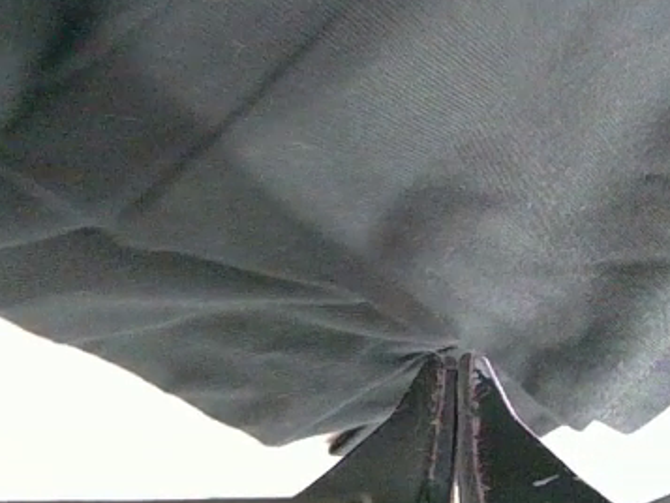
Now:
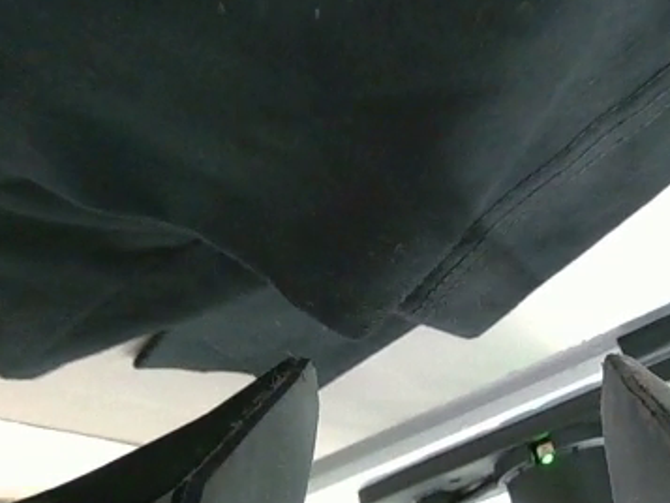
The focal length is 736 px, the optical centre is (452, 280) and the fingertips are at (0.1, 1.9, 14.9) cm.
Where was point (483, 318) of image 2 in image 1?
[641, 417]
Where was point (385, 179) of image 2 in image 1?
[616, 314]
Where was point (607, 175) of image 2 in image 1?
out of view
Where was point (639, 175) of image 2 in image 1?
out of view
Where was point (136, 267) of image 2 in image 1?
[397, 367]
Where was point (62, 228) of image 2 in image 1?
[351, 336]
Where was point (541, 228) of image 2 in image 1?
out of view
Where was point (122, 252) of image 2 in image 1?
[388, 355]
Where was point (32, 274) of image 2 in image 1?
[322, 368]
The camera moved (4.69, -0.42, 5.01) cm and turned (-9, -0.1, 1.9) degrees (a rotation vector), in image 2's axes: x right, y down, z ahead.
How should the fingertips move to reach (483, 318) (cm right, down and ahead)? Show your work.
Match in image 1: (641, 417)
Lens distortion: small
Corrected for the turn = (641, 417) rotated by (9, 0.1, -1.9) degrees = (642, 294)
Parallax in x = 642 - 483 = 159 px
Pixels from centre = 642 - 452 = 190 px
Depth = (focal length * move right - pixels from centre * move ahead) / parallax = (736 * 4.69 - 190 * 5.01) / 159 = (3451.84 - 951.9) / 159 = 2499.94 / 159 = 15.7 cm
Right of the camera = (x - centre x) * depth / focal length = (483 - 452) * 15.7 / 736 = 0.7 cm
Down from the camera = (y - centre y) * depth / focal length = (318 - 280) * 15.7 / 736 = 0.8 cm
Offset = (right, down, depth) - fingertips = (0.7, 0.8, 15.7) - (0.1, 1.9, 14.9) = (0.6, -1.1, 0.8) cm
Would the fingertips close on that exact spot? maybe
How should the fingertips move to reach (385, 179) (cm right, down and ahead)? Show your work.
Match in image 1: (616, 314)
Lens distortion: small
Corrected for the turn = (616, 314) rotated by (9, 0.1, -1.9) degrees = (617, 193)
Parallax in x = 617 - 385 = 232 px
Pixels from centre = 617 - 452 = 165 px
Depth = (focal length * move right - pixels from centre * move ahead) / parallax = (736 * 4.69 - 165 * 5.01) / 232 = (3451.84 - 826.65) / 232 = 2625.19 / 232 = 11.3 cm
Right of the camera = (x - centre x) * depth / focal length = (385 - 452) * 11.3 / 736 = -1.0 cm
Down from the camera = (y - centre y) * depth / focal length = (179 - 280) * 11.3 / 736 = -1.6 cm
Offset = (right, down, depth) - fingertips = (-1.0, -1.6, 11.3) - (0.1, 1.9, 14.9) = (-1.1, -3.5, -3.6) cm
Would the fingertips close on that exact spot? no
